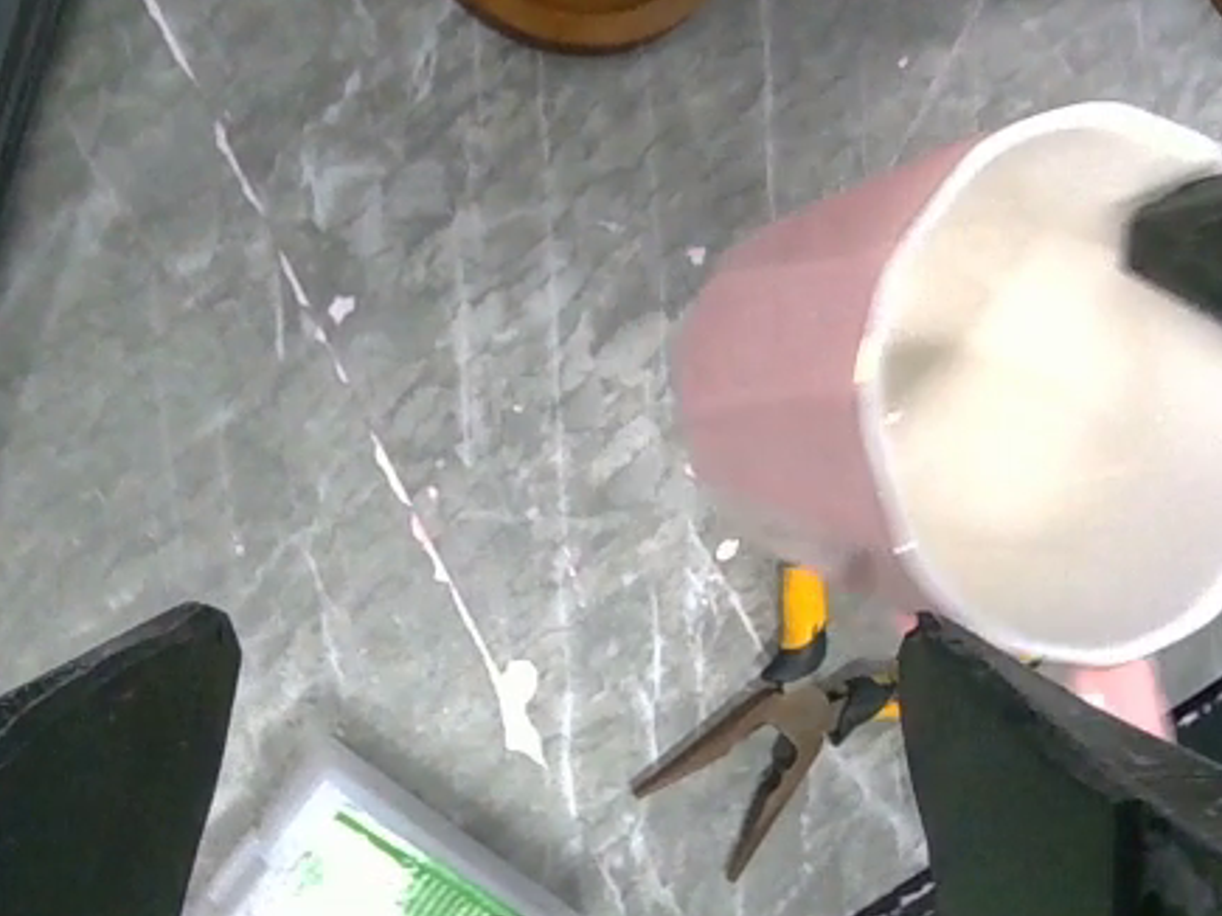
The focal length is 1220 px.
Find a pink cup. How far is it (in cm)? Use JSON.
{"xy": [990, 436], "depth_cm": 23.3}
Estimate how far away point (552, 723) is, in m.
0.38
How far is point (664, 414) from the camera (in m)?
0.39
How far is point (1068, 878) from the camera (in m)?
0.09
